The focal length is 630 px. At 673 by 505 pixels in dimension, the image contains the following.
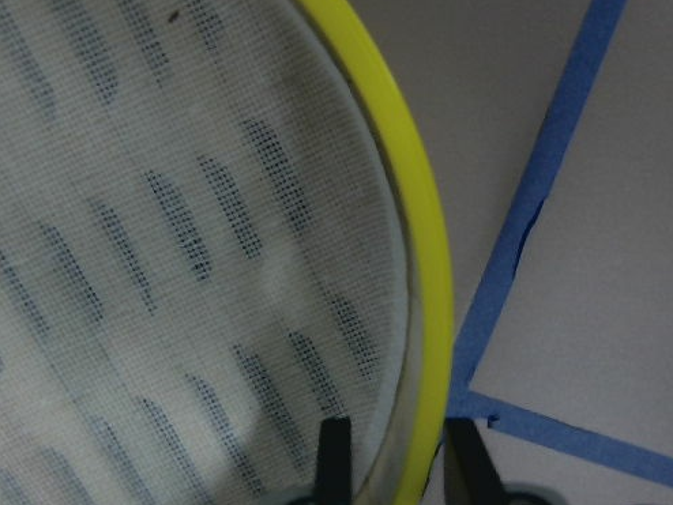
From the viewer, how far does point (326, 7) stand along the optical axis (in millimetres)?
116

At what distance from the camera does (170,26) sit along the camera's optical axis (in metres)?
0.145

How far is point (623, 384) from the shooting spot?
19.5 cm

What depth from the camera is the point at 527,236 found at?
0.180m

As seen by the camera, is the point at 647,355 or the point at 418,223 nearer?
the point at 418,223

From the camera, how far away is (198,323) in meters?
0.161

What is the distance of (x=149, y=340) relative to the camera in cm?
16.1

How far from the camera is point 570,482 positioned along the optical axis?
0.653 ft

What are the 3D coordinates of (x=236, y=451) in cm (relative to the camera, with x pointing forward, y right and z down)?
(16.9, -2.6, 5.2)

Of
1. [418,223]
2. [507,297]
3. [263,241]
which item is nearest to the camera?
[418,223]

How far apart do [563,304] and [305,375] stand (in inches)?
3.20

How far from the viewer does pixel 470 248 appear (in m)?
0.178

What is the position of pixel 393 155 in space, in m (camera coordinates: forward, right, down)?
(0.125, 0.011, -0.019)

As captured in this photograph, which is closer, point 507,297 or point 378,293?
point 378,293

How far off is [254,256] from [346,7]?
6.7 cm

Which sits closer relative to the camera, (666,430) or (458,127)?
(458,127)

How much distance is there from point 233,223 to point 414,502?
0.078 m

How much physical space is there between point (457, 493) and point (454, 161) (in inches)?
3.36

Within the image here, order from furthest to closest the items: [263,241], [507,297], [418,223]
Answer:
[507,297]
[263,241]
[418,223]

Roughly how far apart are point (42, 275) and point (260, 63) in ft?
0.243

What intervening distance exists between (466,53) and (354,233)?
5.8 cm

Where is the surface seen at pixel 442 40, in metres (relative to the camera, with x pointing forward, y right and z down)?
(0.165, 0.028, -0.057)

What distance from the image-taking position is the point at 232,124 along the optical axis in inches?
5.95
